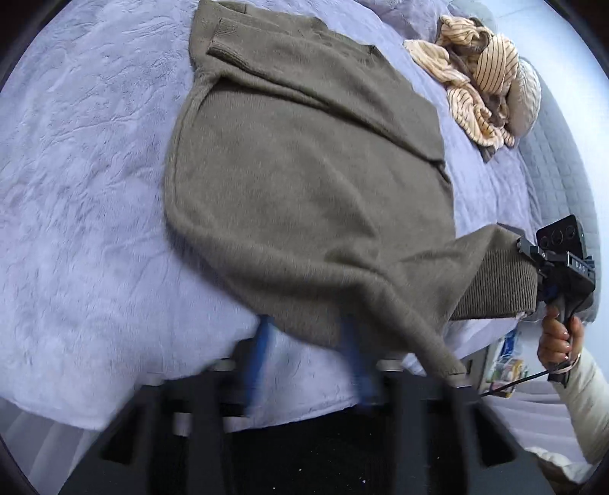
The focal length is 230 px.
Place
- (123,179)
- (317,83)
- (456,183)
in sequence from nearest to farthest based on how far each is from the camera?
1. (123,179)
2. (317,83)
3. (456,183)

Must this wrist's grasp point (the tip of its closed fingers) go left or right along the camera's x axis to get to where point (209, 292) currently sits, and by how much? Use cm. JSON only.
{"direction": "left", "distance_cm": 7.2}

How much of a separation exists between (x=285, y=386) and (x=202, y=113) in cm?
25.7

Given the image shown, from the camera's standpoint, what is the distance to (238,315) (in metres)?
0.17

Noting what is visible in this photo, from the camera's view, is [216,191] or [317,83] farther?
[317,83]

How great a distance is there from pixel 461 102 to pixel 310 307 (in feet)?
2.48

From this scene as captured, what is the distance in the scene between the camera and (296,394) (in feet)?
0.63

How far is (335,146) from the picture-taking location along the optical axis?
0.772 feet

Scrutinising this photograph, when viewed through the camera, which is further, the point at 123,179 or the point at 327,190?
the point at 327,190

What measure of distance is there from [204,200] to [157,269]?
0.205ft

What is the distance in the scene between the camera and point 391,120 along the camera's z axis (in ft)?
0.97

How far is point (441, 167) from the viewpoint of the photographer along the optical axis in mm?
355

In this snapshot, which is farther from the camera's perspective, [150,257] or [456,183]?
[456,183]

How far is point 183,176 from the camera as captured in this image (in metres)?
0.16

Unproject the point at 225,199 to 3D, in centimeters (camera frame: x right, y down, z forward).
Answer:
(-6.3, -4.6, 17.0)

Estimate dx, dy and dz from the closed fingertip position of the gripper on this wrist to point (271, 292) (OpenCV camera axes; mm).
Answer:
(-26, -9, 48)

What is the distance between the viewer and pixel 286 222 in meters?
0.19

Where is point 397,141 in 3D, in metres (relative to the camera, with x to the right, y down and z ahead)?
(0.136, -0.175, 0.295)

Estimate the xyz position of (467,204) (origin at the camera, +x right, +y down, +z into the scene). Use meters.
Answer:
(0.364, -0.124, 0.426)

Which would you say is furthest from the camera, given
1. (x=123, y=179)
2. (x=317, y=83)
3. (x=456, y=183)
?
(x=456, y=183)

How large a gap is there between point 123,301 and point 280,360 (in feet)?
0.45

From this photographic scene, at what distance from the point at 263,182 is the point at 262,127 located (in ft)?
0.20

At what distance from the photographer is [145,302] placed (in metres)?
0.14

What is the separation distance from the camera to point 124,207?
0.14m

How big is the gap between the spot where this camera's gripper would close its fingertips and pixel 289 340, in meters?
0.07

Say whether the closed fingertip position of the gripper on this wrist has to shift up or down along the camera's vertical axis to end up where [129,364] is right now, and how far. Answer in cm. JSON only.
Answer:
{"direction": "down", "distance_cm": 4.4}

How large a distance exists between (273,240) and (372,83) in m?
0.29
